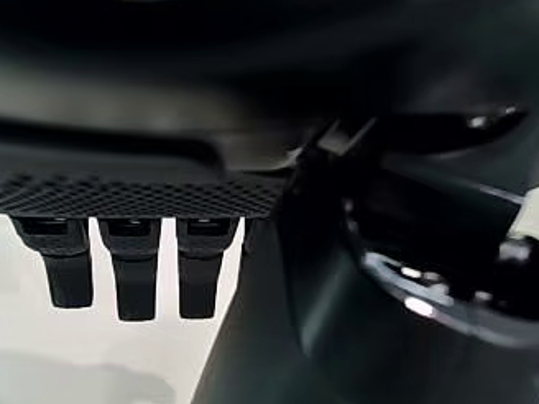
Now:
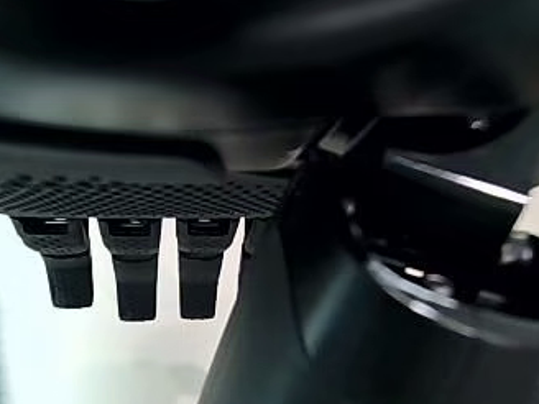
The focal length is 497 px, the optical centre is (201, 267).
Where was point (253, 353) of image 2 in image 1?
on the gripper
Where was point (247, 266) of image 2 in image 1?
on the gripper
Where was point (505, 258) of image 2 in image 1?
on the gripper
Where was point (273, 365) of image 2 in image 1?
on the gripper
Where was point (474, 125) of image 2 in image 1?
on the gripper
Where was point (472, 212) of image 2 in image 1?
on the gripper
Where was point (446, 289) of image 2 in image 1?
on the gripper
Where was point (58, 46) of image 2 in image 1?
on the gripper
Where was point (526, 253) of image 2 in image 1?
on the gripper
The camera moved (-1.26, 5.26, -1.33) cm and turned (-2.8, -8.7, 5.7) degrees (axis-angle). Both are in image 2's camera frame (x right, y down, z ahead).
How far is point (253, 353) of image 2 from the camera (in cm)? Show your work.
Same point in image 1: it moves with the camera, so can't triangulate
Estimated depth ≈ 7.2 cm
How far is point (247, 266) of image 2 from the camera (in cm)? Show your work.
Same point in image 1: it moves with the camera, so can't triangulate
Estimated depth ≈ 8.0 cm
